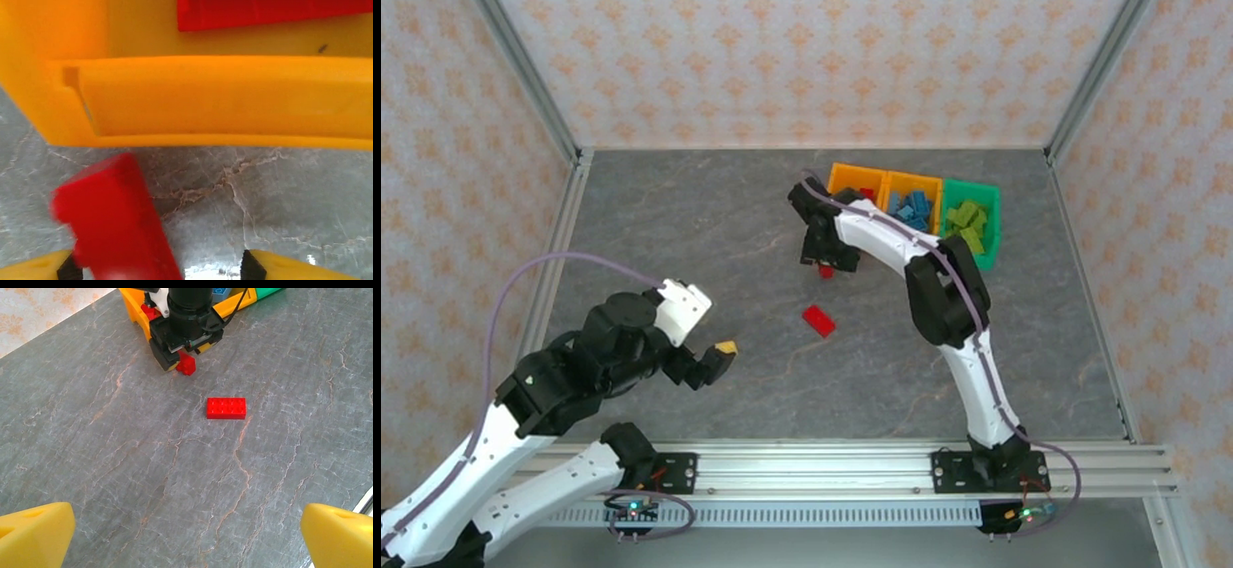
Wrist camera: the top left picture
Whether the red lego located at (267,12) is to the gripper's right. Yes
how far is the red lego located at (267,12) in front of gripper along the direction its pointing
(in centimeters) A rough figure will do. 2 cm from the fingertips.
